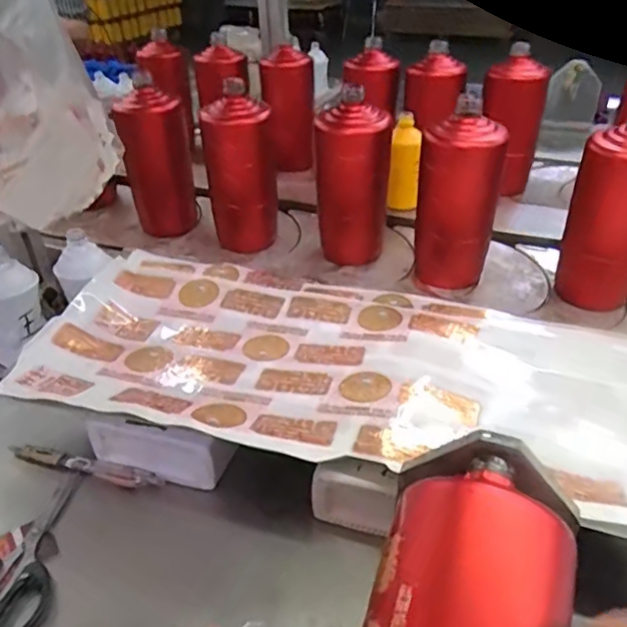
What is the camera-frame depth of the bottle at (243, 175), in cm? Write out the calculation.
Edges: (231, 77), (247, 254)
True size across the line of sight ≈ 21.2 cm
Apparent size = √((247 - 231)² + (254 - 77)²) = 178 px
Focal length ≈ 570 px
Depth = focal length × true size / apparent size = 570 × 21.2 / 178 = 67.9 cm
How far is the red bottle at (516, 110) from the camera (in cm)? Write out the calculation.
Edges: (529, 45), (500, 196)
True size across the line of sight ≈ 21.2 cm
Apparent size = √((529 - 500)² + (196 - 45)²) = 154 px
Depth = focal length × true size / apparent size = 570 × 21.2 / 154 = 78.5 cm
